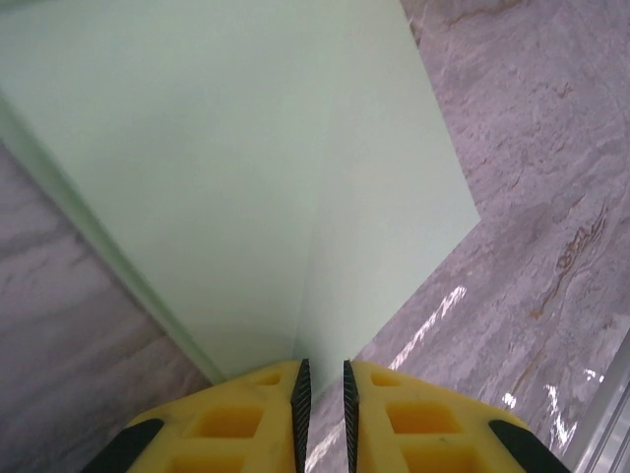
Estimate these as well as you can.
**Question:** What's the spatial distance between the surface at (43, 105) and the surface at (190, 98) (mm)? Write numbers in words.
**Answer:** twenty-four millimetres

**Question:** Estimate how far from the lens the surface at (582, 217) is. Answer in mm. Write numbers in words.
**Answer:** one hundred seventy-one millimetres

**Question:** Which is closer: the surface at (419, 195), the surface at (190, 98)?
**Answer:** the surface at (190, 98)

